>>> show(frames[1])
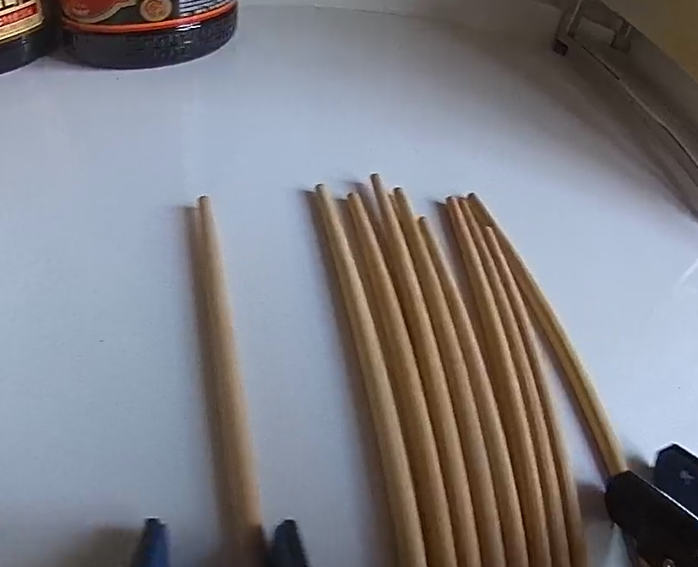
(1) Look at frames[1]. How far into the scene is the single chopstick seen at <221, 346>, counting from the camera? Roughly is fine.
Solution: about 15 cm
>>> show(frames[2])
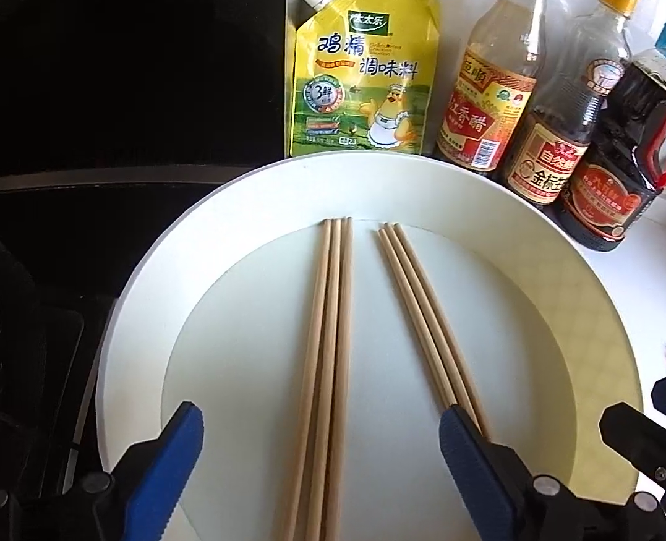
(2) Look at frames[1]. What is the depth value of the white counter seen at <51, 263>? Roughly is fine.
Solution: about 16 cm
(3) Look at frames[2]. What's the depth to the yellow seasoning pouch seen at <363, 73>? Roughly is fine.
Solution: about 31 cm
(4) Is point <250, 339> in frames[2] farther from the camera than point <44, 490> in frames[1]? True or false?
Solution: true
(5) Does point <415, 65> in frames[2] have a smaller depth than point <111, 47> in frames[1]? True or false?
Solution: false
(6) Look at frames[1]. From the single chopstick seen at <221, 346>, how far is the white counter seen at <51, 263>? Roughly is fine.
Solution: about 7 cm
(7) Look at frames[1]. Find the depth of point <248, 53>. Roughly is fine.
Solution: about 27 cm
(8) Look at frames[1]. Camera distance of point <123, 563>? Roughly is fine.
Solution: about 10 cm
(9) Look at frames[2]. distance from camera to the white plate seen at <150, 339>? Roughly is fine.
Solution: about 18 cm
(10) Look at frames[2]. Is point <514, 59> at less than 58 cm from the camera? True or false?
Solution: true
